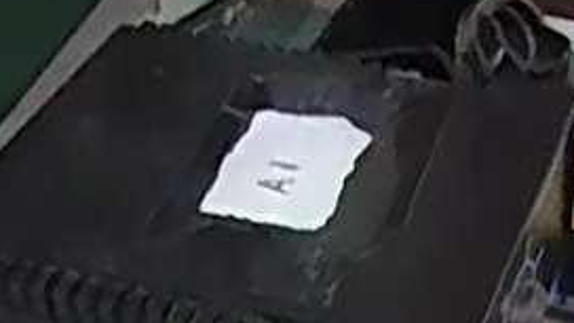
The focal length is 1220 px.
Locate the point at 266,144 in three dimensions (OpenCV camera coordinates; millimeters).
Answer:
(-5, -4, 314)

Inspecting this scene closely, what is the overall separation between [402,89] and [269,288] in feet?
0.258

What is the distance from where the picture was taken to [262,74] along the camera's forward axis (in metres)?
0.339

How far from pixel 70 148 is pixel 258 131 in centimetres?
4.7

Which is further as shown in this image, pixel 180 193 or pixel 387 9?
pixel 387 9

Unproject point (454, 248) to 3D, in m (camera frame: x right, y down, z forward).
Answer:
(0.040, 0.021, 0.287)

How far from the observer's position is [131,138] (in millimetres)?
323

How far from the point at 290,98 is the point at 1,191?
7.8 cm

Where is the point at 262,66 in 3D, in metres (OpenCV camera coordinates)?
(-0.007, -0.026, 0.343)

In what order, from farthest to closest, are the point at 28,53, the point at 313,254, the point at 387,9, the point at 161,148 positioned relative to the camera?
the point at 28,53 > the point at 387,9 > the point at 161,148 > the point at 313,254

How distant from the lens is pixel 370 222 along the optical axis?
0.947 feet

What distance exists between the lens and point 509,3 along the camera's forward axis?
1.259 ft

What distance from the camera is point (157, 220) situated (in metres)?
0.297

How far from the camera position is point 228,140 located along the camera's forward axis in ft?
1.046

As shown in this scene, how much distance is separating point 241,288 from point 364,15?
0.556 feet

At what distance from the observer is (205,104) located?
0.332 m

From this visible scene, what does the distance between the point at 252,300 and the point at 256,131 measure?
0.059 m

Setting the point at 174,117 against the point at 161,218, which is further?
the point at 174,117

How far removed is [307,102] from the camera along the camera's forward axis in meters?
0.329

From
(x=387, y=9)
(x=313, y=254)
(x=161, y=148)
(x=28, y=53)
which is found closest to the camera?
(x=313, y=254)

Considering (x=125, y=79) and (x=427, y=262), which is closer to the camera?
(x=427, y=262)

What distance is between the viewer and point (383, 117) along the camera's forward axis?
0.320 meters
